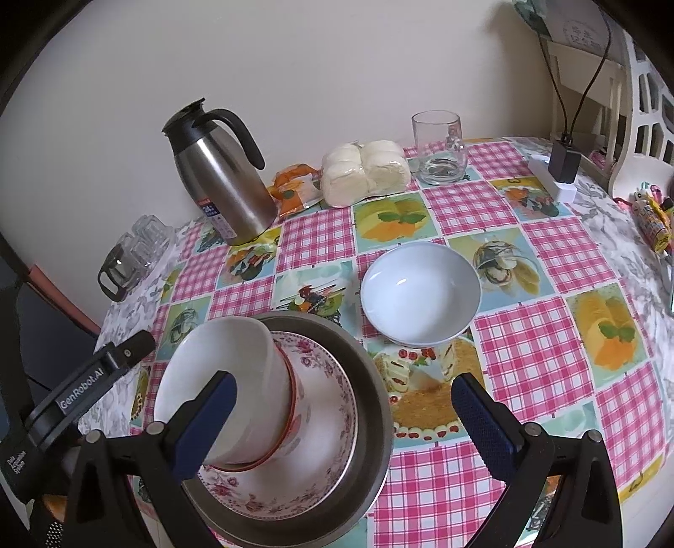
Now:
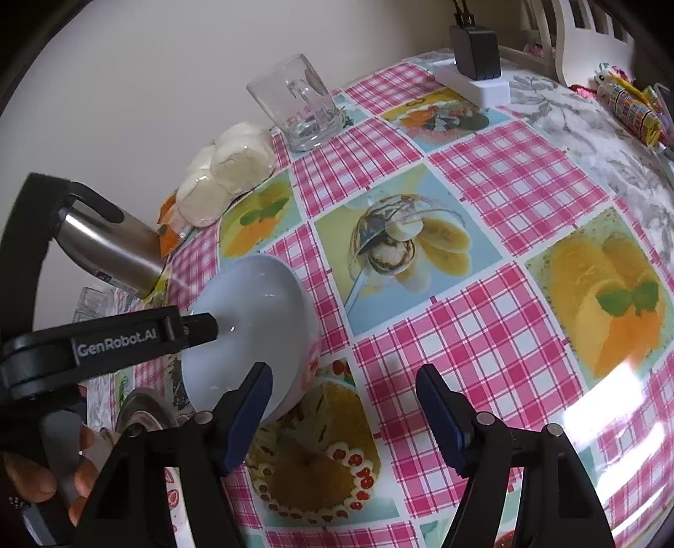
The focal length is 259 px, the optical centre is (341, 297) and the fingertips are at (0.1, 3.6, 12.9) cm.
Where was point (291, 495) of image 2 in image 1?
[413, 417]
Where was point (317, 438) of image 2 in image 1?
[444, 372]
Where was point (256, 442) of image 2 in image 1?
[387, 375]
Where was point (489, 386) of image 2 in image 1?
[544, 353]
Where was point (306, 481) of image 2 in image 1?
[429, 404]
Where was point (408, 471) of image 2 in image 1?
[502, 395]
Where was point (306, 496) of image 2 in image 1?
[427, 417]
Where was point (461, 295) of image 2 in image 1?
[534, 305]
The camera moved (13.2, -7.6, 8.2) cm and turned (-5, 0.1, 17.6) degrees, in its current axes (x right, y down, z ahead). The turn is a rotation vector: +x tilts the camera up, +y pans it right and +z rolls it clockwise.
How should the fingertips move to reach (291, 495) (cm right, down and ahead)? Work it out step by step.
Match in image 1: (413, 417)
Lens distortion: too large to triangulate
Depth by eye ≈ 14.5 cm
Right of the camera ≈ -3.6 cm
Down from the camera ≈ 14.4 cm
From the fingertips = (right, down, depth) - fingertips = (-3.6, 14.4, 14.5) - (0.1, 3.6, 12.9) = (-3.7, 10.8, 1.6) cm
If I closed now, would that point be between the fingertips? no
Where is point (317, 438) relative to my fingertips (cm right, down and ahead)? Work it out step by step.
Match in image 1: (444, 372)
Lens distortion: too large to triangulate
Depth by eye ≈ 15.6 cm
Right of the camera ≈ -1.6 cm
Down from the camera ≈ 9.5 cm
From the fingertips = (right, down, depth) - fingertips = (-1.6, 9.5, 15.6) - (0.1, 3.6, 12.9) = (-1.7, 5.9, 2.7) cm
If I closed now, would that point be between the fingertips? no
